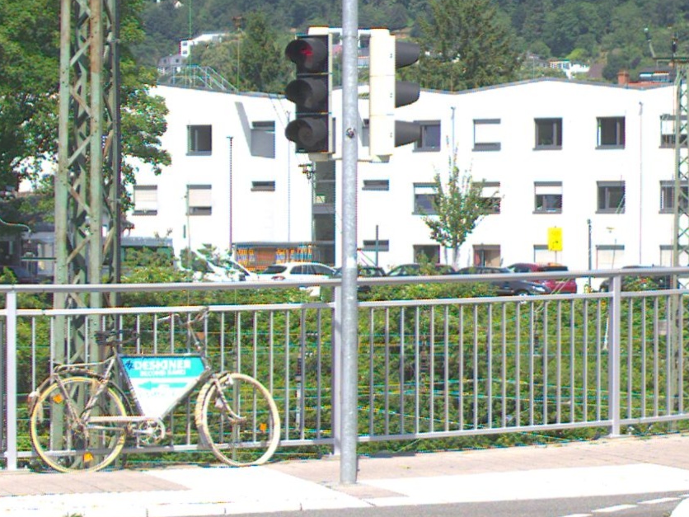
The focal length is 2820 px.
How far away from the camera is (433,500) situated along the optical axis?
1848cm

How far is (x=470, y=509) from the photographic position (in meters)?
17.9

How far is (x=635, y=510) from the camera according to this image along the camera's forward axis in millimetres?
17274

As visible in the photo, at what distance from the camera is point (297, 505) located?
18.0m

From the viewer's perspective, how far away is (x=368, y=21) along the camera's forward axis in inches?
750
